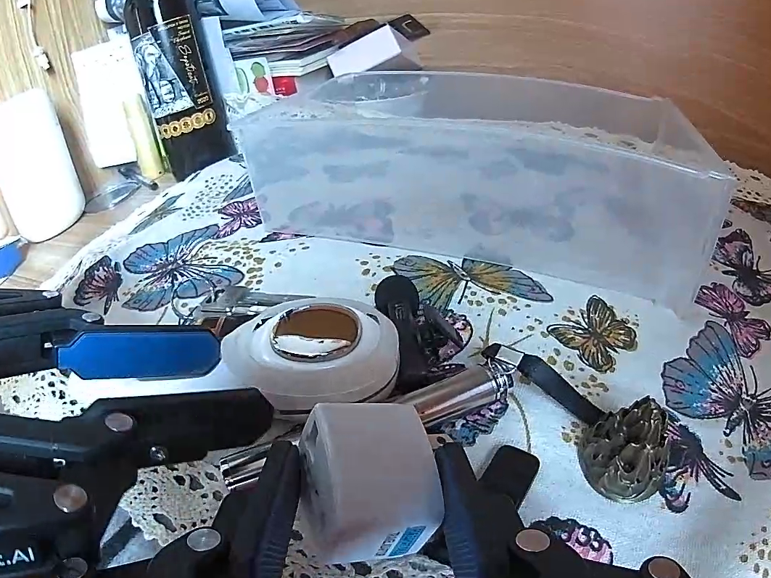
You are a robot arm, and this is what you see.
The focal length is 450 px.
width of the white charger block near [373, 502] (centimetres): 3.3
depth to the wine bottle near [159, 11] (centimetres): 27.9
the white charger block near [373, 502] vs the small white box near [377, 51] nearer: white charger block
